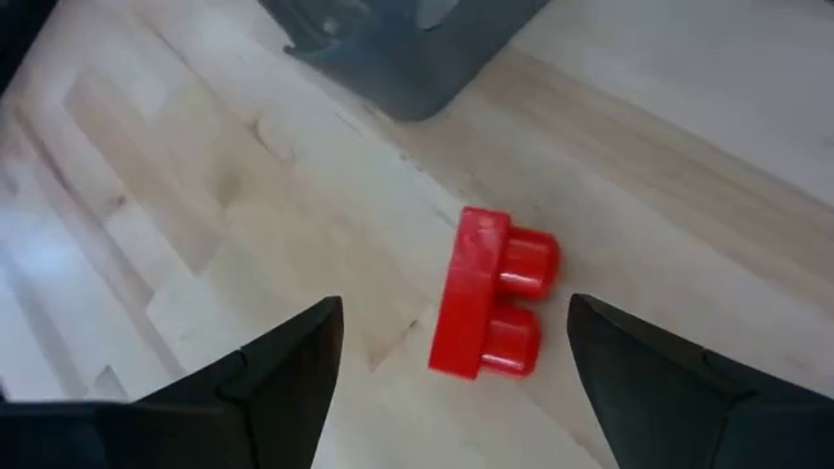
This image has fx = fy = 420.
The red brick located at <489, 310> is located 4.8 cm from the end effector's fingertips.
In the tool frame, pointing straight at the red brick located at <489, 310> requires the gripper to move down.
